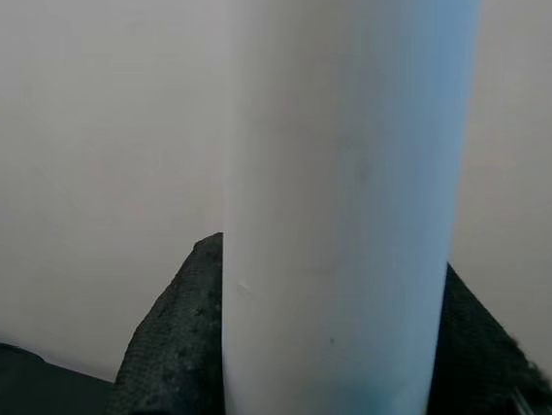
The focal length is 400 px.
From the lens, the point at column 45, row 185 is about 43.2 cm away.
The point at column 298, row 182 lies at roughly 6.0 cm from the camera.
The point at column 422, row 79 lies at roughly 6.1 cm from the camera.
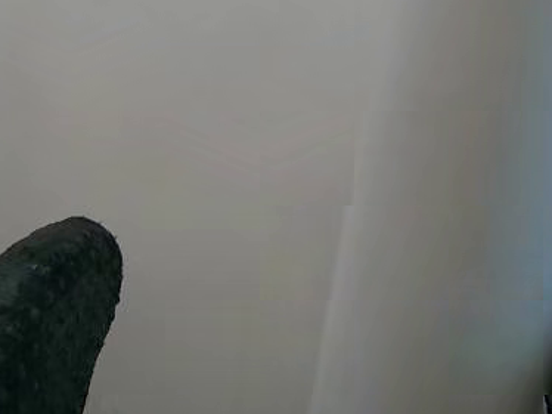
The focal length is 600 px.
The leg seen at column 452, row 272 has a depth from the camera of 7.8 cm.
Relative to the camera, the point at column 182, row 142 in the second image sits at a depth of 44.9 cm.
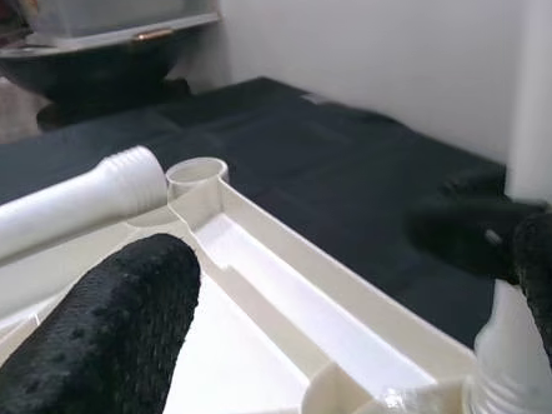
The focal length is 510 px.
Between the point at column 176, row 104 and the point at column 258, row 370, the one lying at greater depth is the point at column 176, row 104.
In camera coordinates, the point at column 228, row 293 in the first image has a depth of 6.3 cm.
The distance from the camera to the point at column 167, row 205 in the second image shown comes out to 46.0 cm.
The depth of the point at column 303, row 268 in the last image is 35.5 cm.
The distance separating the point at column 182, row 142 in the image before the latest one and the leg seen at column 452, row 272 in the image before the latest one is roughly 38.6 cm.
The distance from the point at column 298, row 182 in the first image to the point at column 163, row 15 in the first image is 37.3 cm.
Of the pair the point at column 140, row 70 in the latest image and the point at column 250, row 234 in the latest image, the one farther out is the point at column 140, row 70 in the latest image.
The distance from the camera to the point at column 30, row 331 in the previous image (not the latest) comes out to 6.7 cm.
